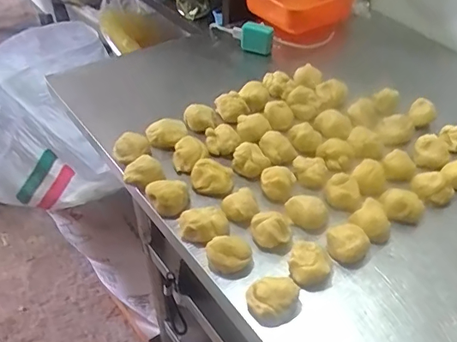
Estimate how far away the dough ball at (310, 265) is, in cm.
45.4
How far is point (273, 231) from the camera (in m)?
0.467
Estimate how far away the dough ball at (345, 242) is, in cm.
47.7
